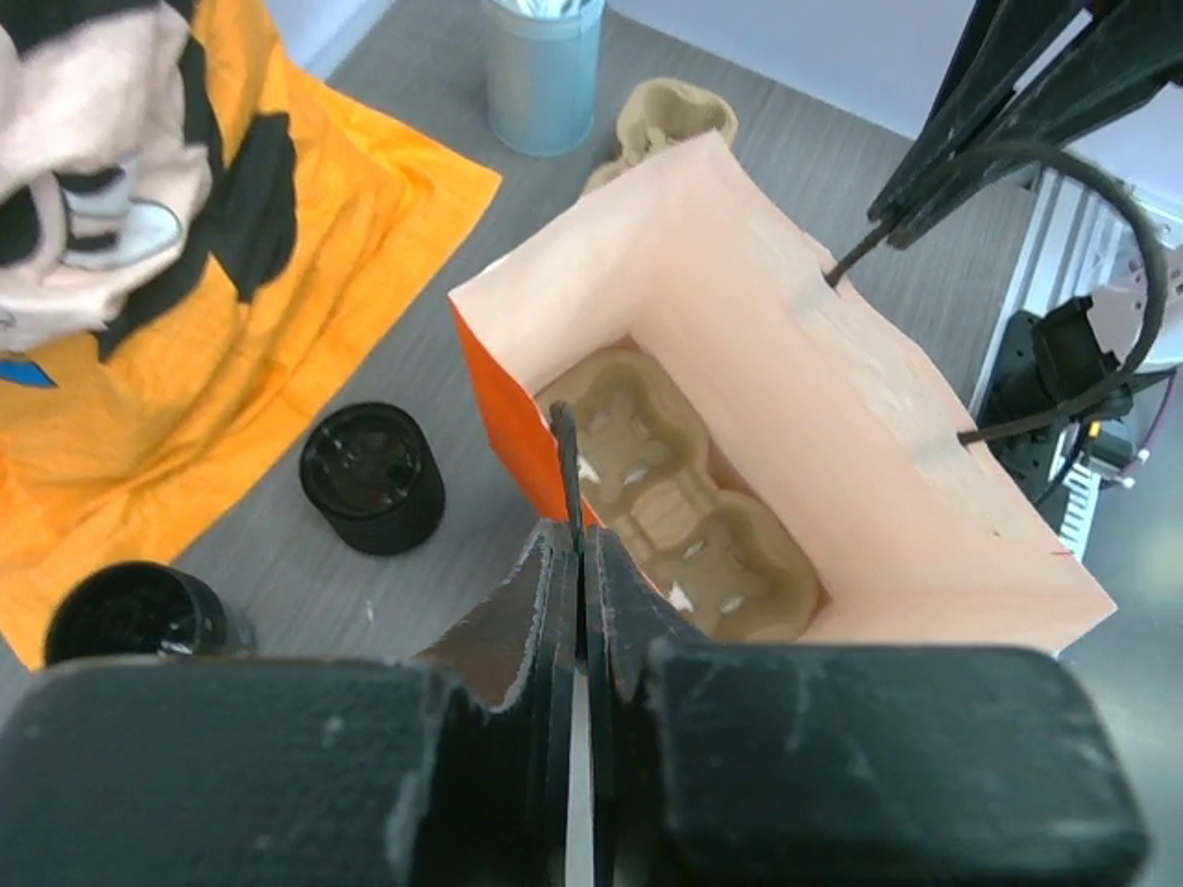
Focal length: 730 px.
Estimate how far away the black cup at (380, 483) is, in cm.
54.3
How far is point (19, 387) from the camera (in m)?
0.47
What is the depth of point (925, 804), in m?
0.03
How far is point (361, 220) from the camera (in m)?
0.61
